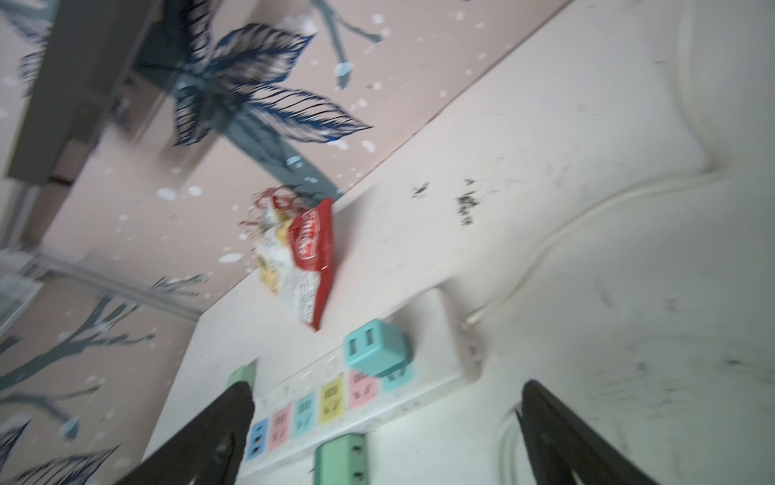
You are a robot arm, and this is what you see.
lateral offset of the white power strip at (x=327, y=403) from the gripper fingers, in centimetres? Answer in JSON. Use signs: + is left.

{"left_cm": 5.8}

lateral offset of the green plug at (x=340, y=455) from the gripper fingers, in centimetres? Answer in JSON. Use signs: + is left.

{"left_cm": 3.9}

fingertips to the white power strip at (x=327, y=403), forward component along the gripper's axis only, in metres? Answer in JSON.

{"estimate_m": 0.114}

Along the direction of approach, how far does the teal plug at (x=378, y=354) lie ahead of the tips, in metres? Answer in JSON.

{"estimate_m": 0.089}

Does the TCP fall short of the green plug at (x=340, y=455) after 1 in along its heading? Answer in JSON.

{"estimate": true}

